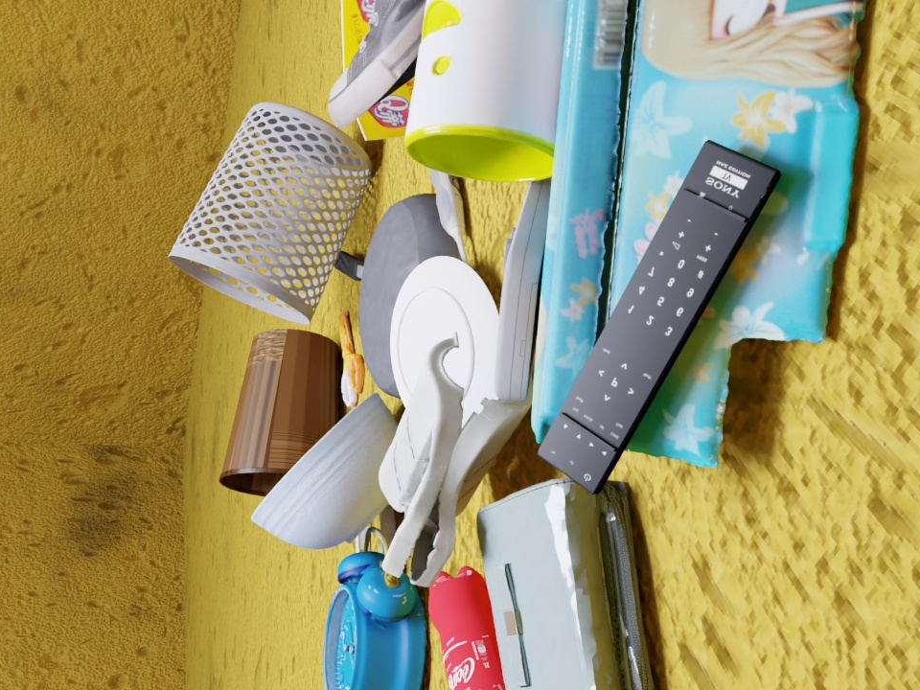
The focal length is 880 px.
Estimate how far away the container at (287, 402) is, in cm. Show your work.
Edge pixels: (303, 330), (264, 496)
True size parallel to the image plane ≈ 19.2 cm
Size in pixels = √((303 - 264)² + (496 - 330)²) = 171 px
Depth = focal length × true size / size in pixels = 880 × 19.2 / 171 = 98.8 cm
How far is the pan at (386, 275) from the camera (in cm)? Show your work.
Edge pixels: (433, 195), (363, 354)
True size parallel to the image plane ≈ 16.4 cm
Size in pixels = √((433 - 363)² + (354 - 195)²) = 174 px
Depth = focal length × true size / size in pixels = 880 × 16.4 / 174 = 82.9 cm
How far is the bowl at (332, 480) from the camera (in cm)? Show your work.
Edge pixels: (389, 409), (267, 532)
True size parallel to the image plane ≈ 14.7 cm
Size in pixels = √((389 - 267)² + (532 - 409)²) = 173 px
Depth = focal length × true size / size in pixels = 880 × 14.7 / 173 = 74.8 cm
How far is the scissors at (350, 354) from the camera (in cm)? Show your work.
Edge pixels: (347, 311), (350, 408)
True size parallel to the image plane ≈ 10.7 cm
Size in pixels = √((350 - 347)² + (408 - 311)²) = 97 px
Depth = focal length × true size / size in pixels = 880 × 10.7 / 97 = 97.1 cm
